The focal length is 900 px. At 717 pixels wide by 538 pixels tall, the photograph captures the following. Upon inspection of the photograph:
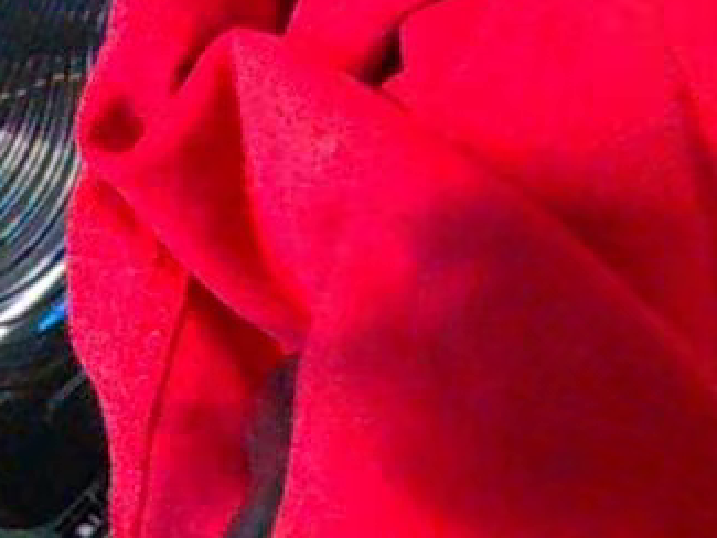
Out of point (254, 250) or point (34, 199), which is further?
point (34, 199)

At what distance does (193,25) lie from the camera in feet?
0.31

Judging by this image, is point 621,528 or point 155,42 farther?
point 155,42

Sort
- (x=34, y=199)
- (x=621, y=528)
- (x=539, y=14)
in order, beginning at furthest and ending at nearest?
(x=34, y=199), (x=539, y=14), (x=621, y=528)

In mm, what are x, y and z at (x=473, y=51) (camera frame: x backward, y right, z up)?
(-74, 9, 17)

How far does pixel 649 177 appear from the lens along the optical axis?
2.52 inches

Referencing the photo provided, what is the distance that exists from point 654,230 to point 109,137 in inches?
2.28

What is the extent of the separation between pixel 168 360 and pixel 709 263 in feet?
0.19

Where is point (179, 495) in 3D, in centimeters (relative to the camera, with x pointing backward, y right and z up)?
(-9.4, -1.9, -2.4)

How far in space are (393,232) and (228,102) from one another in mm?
32

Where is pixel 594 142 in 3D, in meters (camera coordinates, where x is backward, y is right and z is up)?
(-0.066, 0.017, 0.009)

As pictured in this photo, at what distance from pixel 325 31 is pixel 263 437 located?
38 millimetres

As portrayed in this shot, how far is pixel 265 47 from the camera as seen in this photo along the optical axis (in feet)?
0.28

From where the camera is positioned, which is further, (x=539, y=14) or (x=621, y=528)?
(x=539, y=14)

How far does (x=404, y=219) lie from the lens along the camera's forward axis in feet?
0.20

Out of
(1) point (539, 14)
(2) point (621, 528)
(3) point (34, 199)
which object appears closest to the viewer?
(2) point (621, 528)

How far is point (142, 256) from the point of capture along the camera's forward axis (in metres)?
0.10

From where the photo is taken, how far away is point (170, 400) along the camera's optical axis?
9.6 centimetres

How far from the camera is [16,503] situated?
0.76 m

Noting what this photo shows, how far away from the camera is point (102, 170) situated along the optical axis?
0.09 m

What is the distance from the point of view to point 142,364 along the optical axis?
0.318ft

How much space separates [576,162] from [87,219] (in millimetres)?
59

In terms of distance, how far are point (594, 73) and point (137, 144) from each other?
47 mm
